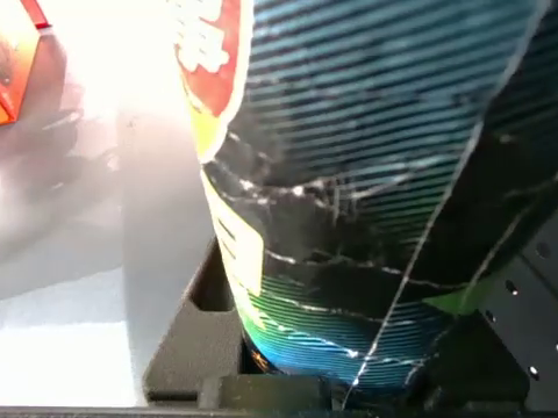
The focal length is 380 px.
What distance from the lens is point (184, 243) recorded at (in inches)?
8.88

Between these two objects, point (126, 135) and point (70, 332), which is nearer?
point (70, 332)

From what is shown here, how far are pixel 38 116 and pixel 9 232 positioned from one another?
127 millimetres

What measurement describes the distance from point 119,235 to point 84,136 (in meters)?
0.112

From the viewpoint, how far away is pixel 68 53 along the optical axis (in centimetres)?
38.9

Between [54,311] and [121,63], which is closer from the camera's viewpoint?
[54,311]

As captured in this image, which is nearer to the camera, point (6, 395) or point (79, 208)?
point (6, 395)

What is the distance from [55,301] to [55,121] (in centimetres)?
17.5

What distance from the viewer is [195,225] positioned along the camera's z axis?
234 mm

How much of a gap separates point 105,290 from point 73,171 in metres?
0.109

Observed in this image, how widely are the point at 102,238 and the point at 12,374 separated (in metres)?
0.082

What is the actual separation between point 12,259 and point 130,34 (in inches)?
11.25

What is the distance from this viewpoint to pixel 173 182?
25.9cm

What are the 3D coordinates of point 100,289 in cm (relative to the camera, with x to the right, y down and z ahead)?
(-9.8, 4.4, 21.0)

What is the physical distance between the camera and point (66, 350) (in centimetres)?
18.9

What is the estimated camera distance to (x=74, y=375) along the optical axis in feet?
0.592

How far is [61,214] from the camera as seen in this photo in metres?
0.247

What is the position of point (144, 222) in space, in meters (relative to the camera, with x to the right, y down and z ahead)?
(-0.084, 0.008, 0.238)

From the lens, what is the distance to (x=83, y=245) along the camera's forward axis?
23.1 centimetres

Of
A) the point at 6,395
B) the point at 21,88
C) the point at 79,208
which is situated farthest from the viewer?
the point at 21,88

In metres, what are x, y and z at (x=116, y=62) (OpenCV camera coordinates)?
(-0.159, -0.144, 0.372)

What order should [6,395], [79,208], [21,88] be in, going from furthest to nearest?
[21,88], [79,208], [6,395]

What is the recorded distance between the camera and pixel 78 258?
224 mm
